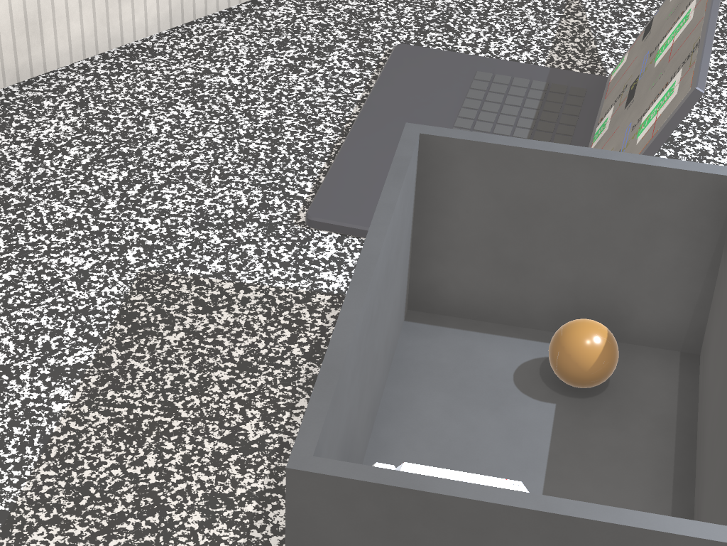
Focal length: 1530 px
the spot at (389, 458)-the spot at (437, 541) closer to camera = the spot at (437, 541)
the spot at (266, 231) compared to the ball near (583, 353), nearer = the ball near (583, 353)
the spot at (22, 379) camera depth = 1.16 m
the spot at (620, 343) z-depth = 1.21 m
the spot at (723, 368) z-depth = 1.02 m
